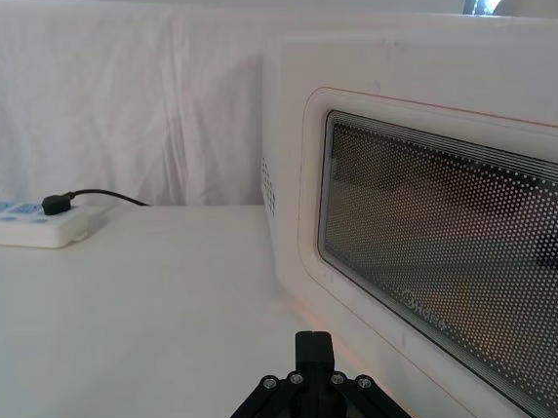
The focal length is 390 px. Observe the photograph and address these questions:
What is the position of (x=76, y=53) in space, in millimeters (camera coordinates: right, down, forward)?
(-309, -239, 592)

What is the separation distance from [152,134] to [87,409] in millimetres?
463

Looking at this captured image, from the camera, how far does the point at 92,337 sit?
336 millimetres

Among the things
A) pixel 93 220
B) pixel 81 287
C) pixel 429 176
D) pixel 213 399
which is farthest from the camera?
pixel 93 220

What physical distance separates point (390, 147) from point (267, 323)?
0.672 ft

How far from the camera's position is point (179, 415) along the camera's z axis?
0.26m

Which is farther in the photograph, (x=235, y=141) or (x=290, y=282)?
(x=235, y=141)

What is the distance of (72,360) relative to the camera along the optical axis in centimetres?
31.1

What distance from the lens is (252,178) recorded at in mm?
686

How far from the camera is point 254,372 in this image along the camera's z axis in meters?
0.30

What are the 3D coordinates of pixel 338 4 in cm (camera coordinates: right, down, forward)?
(12.5, -43.6, 80.9)

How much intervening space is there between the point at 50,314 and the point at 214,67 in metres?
0.42

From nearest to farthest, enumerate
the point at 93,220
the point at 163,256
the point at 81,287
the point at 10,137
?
1. the point at 81,287
2. the point at 163,256
3. the point at 93,220
4. the point at 10,137

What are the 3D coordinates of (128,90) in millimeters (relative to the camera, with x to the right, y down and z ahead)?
(-239, -189, 615)

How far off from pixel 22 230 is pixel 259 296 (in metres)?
0.32

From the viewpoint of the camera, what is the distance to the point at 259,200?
70.1cm

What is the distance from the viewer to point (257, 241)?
1.682 ft

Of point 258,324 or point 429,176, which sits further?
point 258,324

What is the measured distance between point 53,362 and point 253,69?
1.598 feet

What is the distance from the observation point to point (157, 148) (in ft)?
2.13

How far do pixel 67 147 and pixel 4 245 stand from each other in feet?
0.68

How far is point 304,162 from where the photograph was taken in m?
0.31
